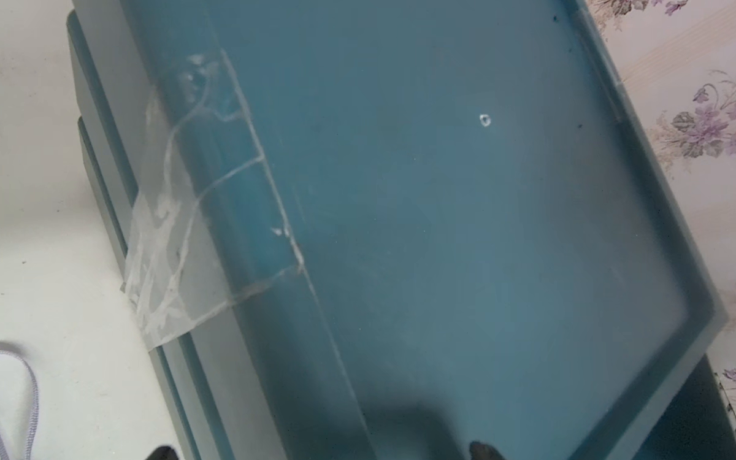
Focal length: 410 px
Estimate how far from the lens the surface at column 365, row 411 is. 9.0 cm
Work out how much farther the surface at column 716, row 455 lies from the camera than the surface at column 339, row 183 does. 9.7 cm
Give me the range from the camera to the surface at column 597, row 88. 18.7 cm
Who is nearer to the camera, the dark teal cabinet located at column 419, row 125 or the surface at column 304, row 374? The surface at column 304, row 374
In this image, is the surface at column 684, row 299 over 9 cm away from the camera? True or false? True
